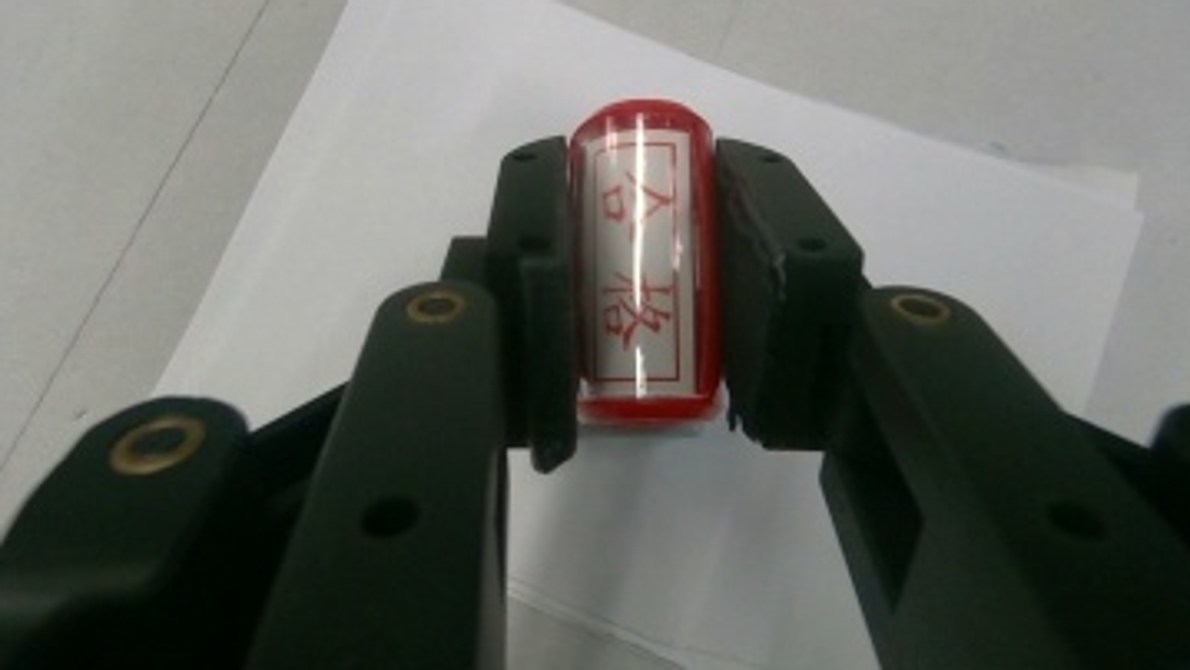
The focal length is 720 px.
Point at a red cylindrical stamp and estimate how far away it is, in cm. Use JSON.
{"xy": [641, 147], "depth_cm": 10.8}
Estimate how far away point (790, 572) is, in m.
0.125
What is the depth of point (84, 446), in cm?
6.1
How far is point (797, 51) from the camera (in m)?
0.148
